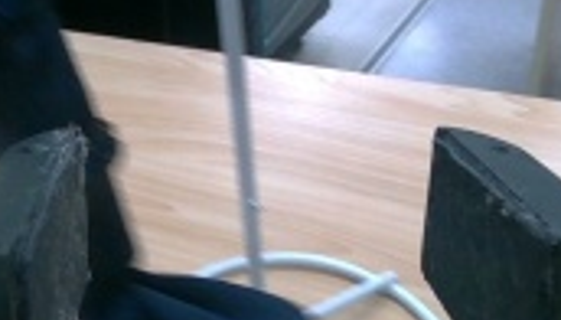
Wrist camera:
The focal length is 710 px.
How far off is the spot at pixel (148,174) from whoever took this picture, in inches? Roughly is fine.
Around 16 inches.
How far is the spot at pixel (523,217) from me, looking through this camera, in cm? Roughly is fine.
Around 8 centimeters.
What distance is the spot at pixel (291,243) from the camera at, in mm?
Around 350 millimeters.
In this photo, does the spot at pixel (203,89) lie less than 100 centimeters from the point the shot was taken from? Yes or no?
Yes.
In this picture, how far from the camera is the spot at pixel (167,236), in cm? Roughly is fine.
Around 36 centimeters.
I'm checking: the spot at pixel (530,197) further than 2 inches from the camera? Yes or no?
Yes.
